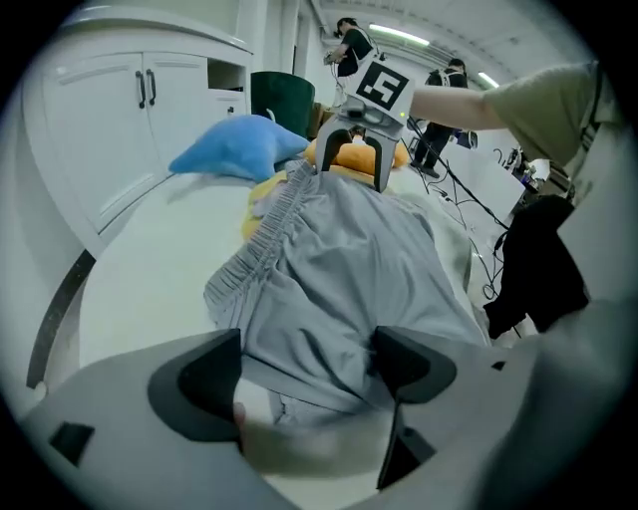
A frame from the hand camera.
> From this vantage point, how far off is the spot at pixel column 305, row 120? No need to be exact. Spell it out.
One hundred eight centimetres
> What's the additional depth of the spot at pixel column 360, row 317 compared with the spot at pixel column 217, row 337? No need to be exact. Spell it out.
Three centimetres
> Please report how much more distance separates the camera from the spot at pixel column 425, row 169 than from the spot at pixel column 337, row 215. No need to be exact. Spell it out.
One hundred thirty-three centimetres
